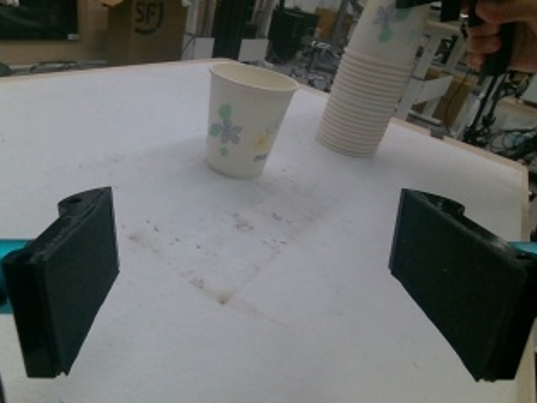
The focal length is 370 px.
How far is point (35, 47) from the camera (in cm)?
243.3
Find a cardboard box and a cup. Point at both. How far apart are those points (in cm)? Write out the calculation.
Cardboard box: at (146, 21), depth ≈ 242.6 cm
Cup: at (249, 96), depth ≈ 27.4 cm
Difference across the image ≈ 123.6 cm
Depth difference = 242.6 − 27.4 = 215.2 cm
Total distance = √(difference across the image² + depth difference²) = √(123.6² + 215.2²) = 248.2 cm
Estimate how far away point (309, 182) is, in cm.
33.9
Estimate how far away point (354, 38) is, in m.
0.384
